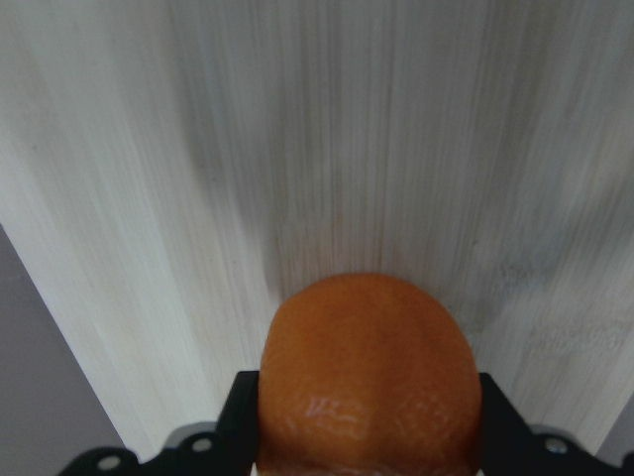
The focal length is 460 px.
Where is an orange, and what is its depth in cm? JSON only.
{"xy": [370, 384], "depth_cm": 10.7}
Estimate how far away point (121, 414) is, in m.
0.215
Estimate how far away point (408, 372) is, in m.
0.110
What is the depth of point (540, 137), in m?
0.125
